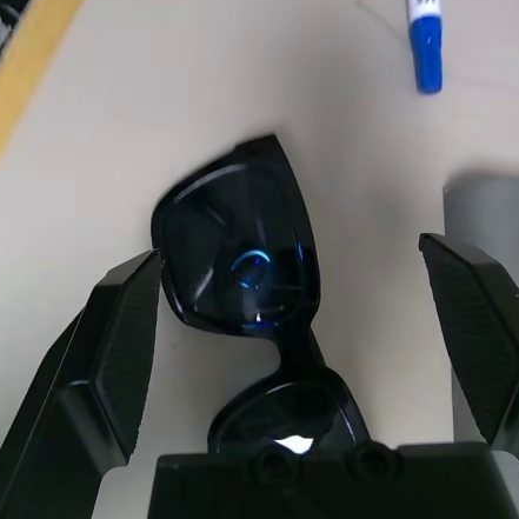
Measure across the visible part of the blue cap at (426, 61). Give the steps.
Actual size ~ 3.5 cm
Endpoints: (426, 17), (426, 93)
Size in pixels = 93 - 17 = 76 px
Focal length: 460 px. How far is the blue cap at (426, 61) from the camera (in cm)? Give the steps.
Depth = focal length * actual size / size in pixels = 460 * 3.5 / 76 = 21.2 cm
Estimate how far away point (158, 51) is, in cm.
18.0
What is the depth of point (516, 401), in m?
0.08
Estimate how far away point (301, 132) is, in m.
0.19
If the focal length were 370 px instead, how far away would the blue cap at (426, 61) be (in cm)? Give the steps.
Depth = focal length * actual size / size in pixels = 370 * 3.5 / 76 = 17.0 cm
